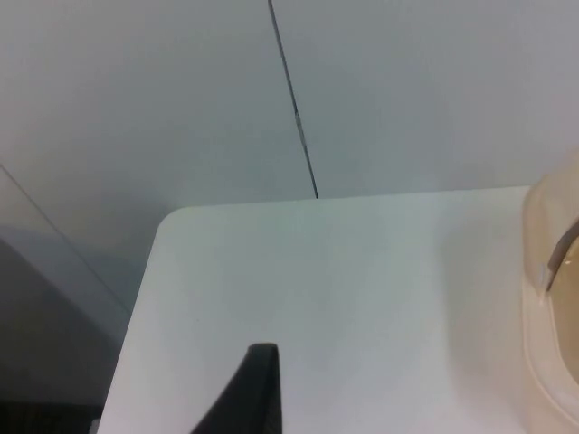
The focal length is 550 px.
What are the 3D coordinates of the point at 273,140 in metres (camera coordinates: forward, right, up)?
(0.644, -0.022, 0.101)

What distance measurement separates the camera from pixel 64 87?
0.600 m

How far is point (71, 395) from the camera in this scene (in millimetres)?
1403

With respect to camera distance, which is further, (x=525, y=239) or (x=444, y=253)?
(x=444, y=253)

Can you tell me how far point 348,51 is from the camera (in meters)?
0.535

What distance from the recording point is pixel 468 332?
0.575 metres

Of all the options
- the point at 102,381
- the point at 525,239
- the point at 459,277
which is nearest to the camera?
the point at 525,239

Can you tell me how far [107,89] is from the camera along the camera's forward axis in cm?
59.8

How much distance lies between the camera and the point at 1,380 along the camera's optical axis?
1.339 metres

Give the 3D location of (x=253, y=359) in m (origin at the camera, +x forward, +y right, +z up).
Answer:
(0.109, -0.008, -0.026)

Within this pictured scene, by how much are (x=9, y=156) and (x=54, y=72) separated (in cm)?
17.1

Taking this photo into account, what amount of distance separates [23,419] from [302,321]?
3.810 feet

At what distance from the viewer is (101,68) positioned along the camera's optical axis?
1.889 ft

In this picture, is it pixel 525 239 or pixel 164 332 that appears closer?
pixel 525 239

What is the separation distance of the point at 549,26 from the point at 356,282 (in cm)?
32.1

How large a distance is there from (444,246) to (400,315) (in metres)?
0.106

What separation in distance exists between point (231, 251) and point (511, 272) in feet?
1.088

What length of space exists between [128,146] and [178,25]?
19.4 centimetres

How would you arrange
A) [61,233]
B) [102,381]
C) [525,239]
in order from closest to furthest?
[525,239], [61,233], [102,381]

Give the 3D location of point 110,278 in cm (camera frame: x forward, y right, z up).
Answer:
(93.3, -30.5, -8.7)

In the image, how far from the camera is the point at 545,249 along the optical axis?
445 millimetres

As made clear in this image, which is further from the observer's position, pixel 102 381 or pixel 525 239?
pixel 102 381

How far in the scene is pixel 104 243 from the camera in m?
0.849
